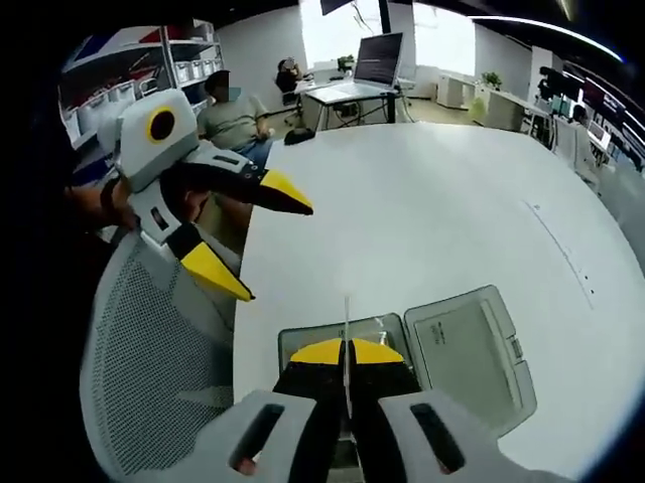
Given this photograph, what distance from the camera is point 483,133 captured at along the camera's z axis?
0.603m

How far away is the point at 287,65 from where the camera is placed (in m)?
2.725

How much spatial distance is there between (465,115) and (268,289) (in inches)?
191.31

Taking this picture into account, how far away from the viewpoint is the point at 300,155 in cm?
53.5

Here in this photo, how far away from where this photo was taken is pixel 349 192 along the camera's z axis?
15.63 inches

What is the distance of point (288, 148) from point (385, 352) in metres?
0.621

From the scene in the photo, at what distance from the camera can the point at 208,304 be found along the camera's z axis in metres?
0.247

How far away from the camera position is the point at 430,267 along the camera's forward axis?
27.1 centimetres

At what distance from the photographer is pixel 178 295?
0.209m

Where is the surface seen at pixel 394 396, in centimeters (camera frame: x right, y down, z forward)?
(1.9, 5.0, 5.6)

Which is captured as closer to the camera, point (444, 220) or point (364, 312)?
point (364, 312)

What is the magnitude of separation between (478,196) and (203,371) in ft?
1.792

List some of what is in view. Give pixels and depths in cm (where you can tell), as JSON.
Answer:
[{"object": "seated person", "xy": [237, 116], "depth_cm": 113.5}, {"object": "thin clear divider", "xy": [347, 324]}, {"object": "grey mesh chair", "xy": [151, 352]}, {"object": "laptop", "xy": [378, 60]}]

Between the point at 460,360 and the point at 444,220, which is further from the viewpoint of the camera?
the point at 444,220

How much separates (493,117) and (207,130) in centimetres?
438.4

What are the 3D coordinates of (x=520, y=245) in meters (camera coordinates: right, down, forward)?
(0.314, -0.001, 0.270)

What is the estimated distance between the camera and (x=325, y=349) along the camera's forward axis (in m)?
0.095

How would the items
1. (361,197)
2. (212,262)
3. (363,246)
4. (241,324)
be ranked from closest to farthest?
(212,262)
(241,324)
(363,246)
(361,197)
